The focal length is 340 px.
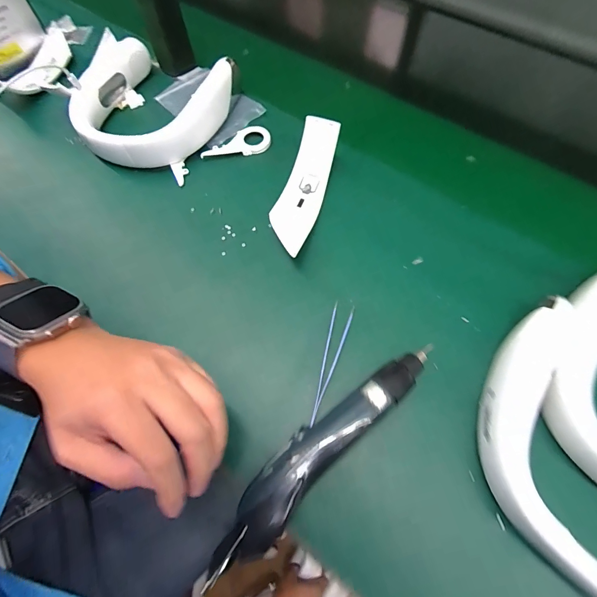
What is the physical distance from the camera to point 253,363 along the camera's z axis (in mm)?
333

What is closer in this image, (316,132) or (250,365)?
(250,365)

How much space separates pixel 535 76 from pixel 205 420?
1.362 m

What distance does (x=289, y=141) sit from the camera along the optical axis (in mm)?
457

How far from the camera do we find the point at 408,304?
0.384 m

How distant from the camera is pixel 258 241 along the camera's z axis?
39.3cm

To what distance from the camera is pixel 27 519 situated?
38.3 centimetres

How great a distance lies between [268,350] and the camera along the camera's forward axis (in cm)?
33.7

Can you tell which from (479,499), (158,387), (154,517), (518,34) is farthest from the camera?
(518,34)

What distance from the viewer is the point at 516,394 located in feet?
0.907

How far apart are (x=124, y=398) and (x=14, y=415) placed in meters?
0.356

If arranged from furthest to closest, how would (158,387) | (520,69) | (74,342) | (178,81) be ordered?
(520,69)
(178,81)
(74,342)
(158,387)

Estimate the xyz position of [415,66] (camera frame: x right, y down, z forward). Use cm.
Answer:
(40.9, -81.2, 118.4)

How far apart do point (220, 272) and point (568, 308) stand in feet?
1.120

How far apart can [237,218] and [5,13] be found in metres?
0.486

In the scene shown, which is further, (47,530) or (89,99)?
(89,99)

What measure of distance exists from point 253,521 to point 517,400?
0.747 ft

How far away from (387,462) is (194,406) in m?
0.179

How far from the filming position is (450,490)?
11.03 inches

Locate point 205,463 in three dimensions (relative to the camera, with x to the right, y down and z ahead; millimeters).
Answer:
(-60, 106, 217)

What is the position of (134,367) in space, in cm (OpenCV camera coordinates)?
(-10.0, 4.2, 20.7)

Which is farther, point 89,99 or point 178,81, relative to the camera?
point 178,81

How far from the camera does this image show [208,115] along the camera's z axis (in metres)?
0.431
